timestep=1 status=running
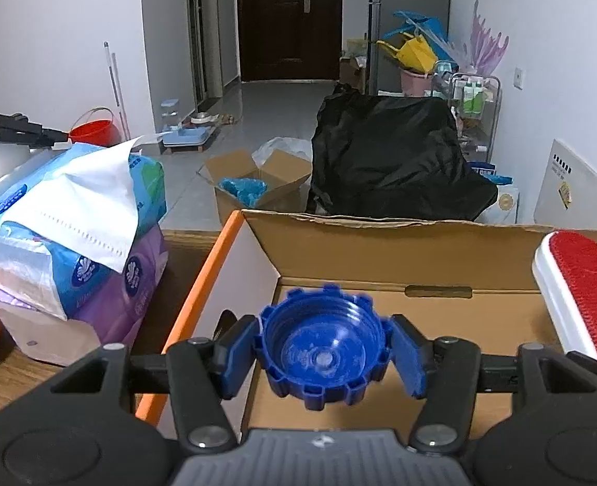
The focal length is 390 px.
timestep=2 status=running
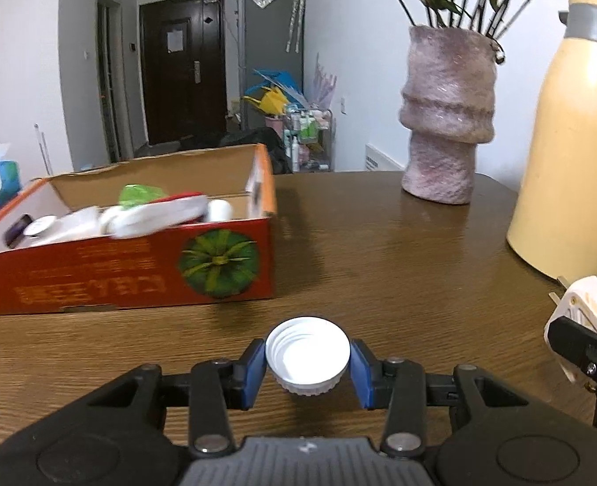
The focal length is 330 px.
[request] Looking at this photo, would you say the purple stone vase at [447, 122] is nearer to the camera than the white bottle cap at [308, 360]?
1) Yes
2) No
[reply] 2)
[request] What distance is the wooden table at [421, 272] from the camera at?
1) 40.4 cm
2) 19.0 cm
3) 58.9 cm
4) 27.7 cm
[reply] 4)
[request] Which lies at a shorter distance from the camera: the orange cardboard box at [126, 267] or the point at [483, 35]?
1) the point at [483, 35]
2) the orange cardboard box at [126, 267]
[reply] 2)
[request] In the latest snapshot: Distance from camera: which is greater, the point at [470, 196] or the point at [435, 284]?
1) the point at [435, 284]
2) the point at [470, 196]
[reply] 2)
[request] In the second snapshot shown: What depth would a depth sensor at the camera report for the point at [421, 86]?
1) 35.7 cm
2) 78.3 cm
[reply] 1)
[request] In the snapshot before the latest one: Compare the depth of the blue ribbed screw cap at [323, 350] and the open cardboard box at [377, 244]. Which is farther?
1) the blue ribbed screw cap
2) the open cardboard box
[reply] 2)
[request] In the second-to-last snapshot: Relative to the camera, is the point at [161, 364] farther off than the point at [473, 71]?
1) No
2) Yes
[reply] 1)
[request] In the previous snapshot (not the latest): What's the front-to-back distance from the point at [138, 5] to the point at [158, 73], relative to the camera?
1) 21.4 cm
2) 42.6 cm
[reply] 2)
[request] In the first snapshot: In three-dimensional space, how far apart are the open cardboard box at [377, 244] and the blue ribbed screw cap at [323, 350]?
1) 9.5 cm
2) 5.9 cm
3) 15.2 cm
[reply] 3)
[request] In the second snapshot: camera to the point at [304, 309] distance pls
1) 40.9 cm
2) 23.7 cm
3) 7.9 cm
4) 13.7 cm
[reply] 2)
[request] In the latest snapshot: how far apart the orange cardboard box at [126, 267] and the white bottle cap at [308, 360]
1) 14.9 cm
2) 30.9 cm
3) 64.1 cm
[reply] 1)
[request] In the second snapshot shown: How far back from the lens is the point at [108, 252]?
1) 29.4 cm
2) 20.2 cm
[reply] 2)
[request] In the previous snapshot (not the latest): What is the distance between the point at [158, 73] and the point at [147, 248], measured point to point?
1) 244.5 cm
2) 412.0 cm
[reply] 1)
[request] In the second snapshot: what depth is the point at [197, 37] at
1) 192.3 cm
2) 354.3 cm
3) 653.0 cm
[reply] 2)
